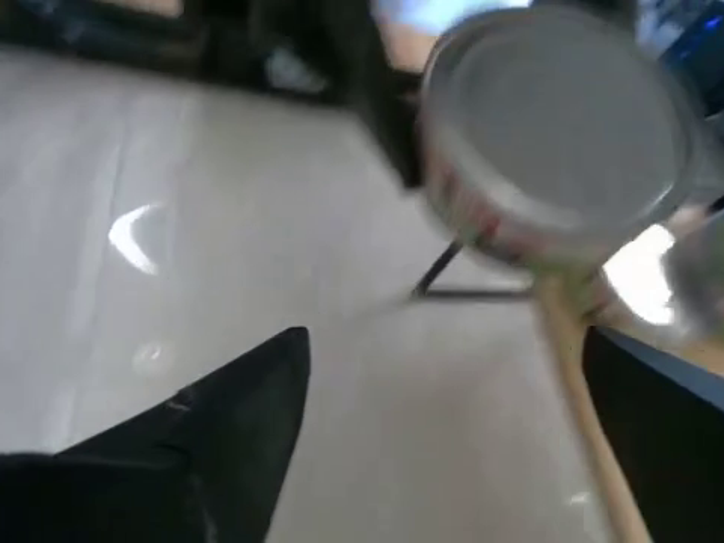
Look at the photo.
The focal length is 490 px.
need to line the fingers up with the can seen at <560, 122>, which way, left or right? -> right
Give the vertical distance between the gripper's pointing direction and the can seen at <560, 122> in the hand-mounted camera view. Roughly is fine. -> 0.05 metres up
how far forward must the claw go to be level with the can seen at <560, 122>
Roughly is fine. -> 0.05 metres
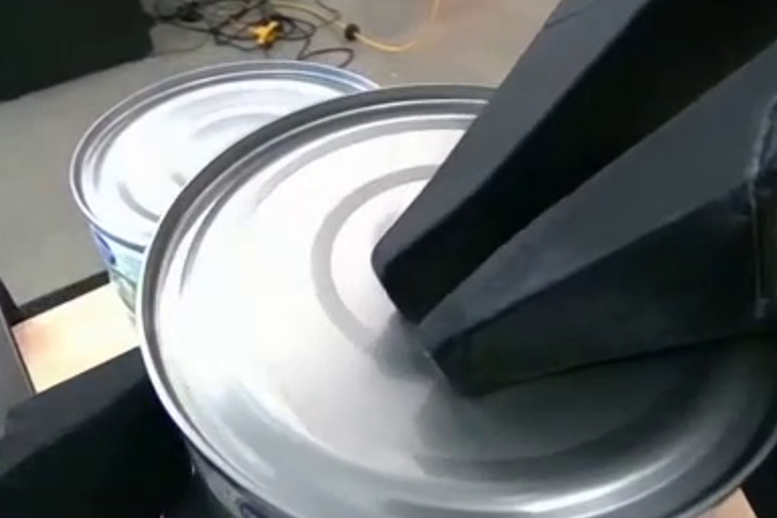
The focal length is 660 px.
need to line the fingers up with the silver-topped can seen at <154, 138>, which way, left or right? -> left
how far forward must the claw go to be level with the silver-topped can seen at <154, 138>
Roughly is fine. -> 0.07 metres
